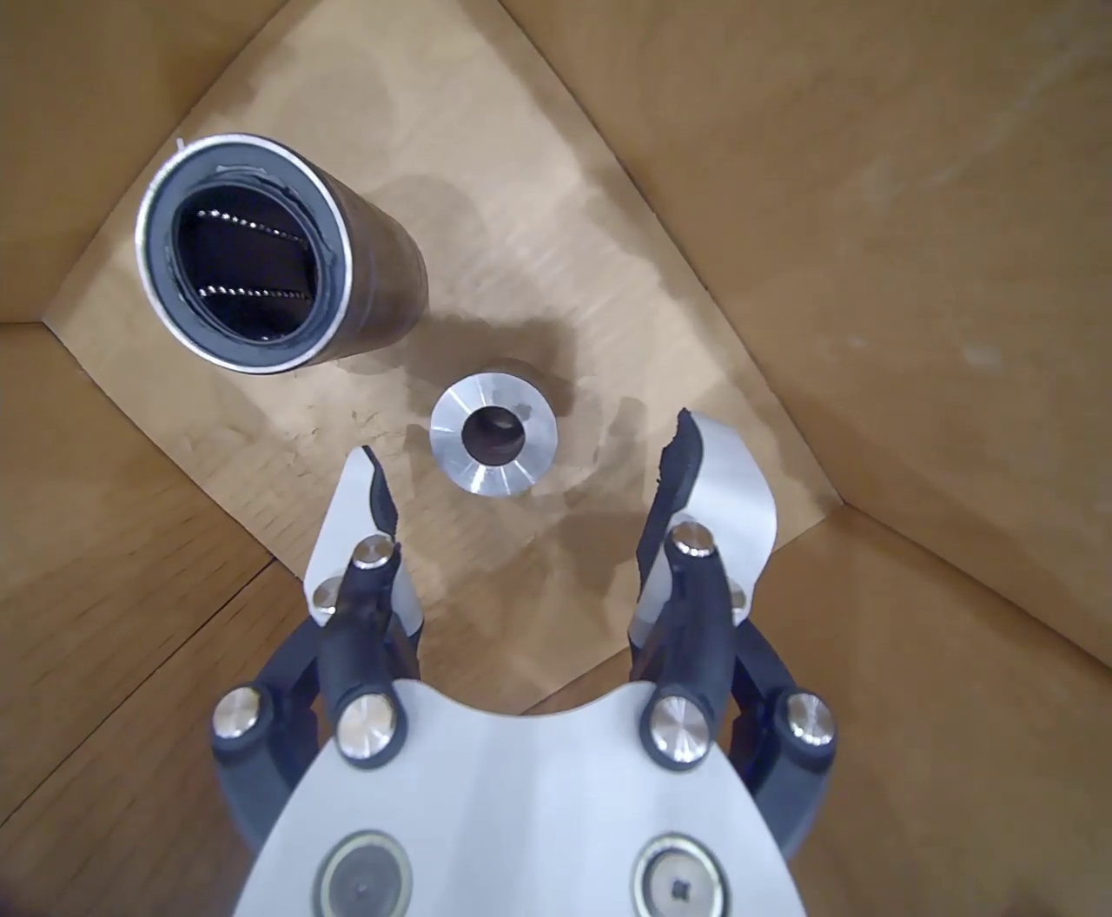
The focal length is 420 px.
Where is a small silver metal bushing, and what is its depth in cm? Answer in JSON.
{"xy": [493, 430], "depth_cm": 13.0}
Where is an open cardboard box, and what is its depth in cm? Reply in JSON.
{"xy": [558, 216], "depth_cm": 14.8}
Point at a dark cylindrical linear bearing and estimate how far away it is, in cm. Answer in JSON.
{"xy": [261, 260], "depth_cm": 11.2}
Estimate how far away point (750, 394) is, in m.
0.17
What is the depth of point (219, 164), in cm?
8.2
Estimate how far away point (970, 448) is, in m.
0.09
